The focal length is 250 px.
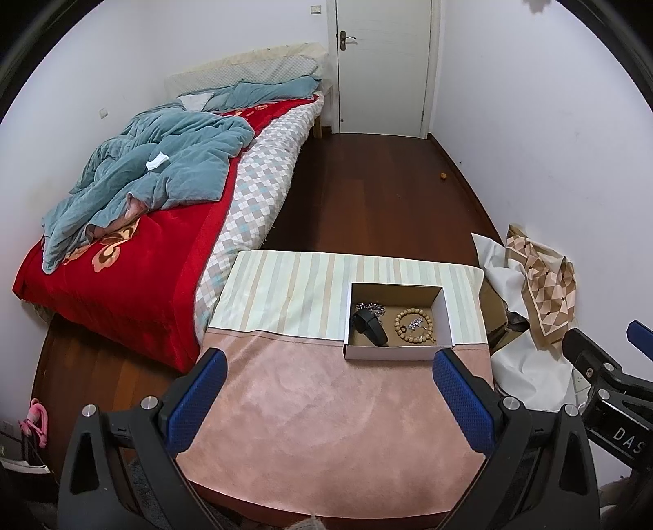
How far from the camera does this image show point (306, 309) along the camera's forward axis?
495mm

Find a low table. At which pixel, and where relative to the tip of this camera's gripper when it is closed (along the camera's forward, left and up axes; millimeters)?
(326, 428), offset (227, 3, -214)

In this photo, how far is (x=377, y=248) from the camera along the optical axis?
3.956ft

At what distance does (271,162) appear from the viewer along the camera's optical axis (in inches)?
33.27

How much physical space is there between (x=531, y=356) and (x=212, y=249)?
3.461ft

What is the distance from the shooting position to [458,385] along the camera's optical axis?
3.31 inches

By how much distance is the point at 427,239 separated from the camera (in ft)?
4.056

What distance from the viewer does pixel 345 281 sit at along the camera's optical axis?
53.6 cm

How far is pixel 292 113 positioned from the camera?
1250 mm

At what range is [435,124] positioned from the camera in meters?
1.877

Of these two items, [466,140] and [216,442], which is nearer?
[216,442]

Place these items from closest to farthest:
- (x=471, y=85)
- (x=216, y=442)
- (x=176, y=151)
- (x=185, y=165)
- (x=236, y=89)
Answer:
(x=216, y=442) < (x=185, y=165) < (x=176, y=151) < (x=471, y=85) < (x=236, y=89)

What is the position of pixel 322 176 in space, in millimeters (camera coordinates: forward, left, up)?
(1633, 43, 693)

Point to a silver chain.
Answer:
[373, 307]

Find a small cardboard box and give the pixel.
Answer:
(398, 322)

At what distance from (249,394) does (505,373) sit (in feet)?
2.679

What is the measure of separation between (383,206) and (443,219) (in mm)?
372

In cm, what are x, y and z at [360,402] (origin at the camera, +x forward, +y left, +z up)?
(38.3, -5.4, -21.3)

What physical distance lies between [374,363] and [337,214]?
3.506 feet

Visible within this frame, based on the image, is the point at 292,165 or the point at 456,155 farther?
the point at 456,155
